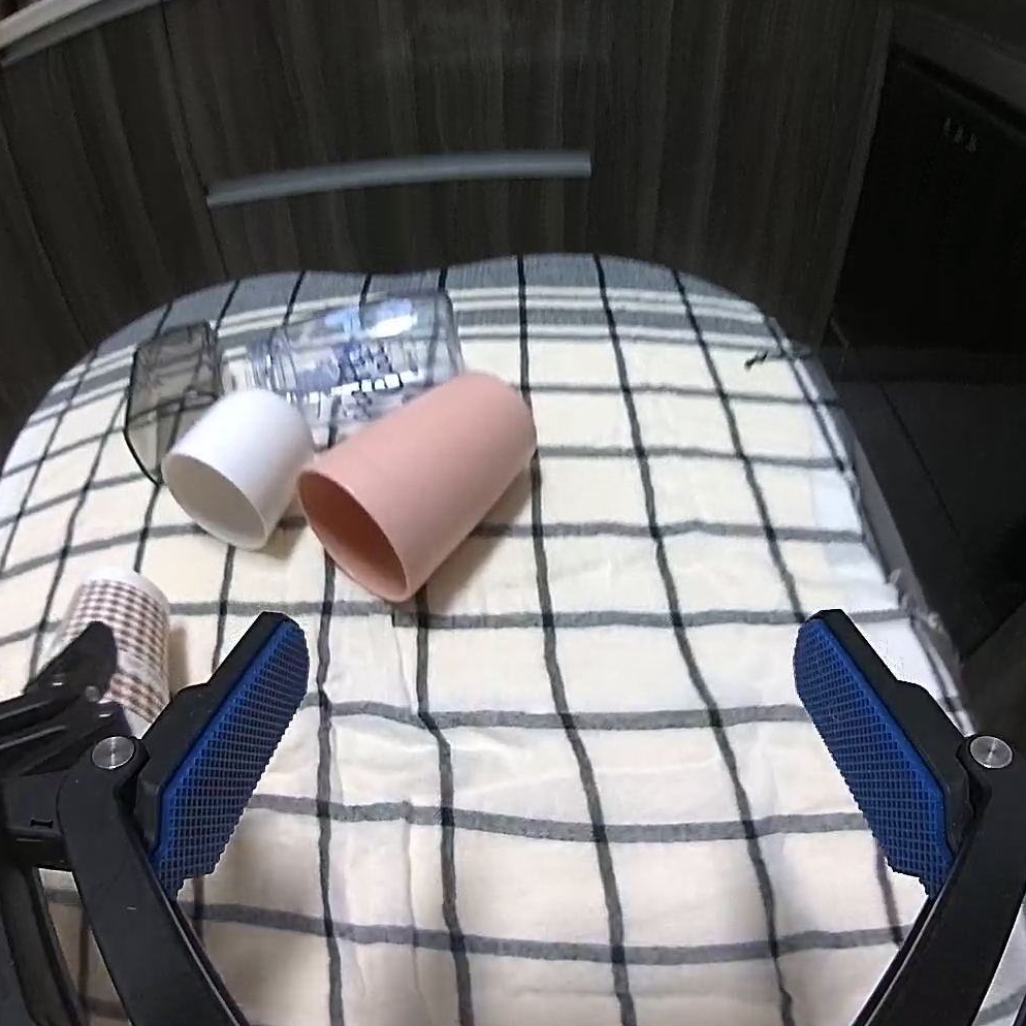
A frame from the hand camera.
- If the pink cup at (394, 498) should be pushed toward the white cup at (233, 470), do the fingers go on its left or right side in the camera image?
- Right
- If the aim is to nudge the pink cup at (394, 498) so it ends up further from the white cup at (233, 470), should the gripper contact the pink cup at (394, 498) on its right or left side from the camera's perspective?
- Left
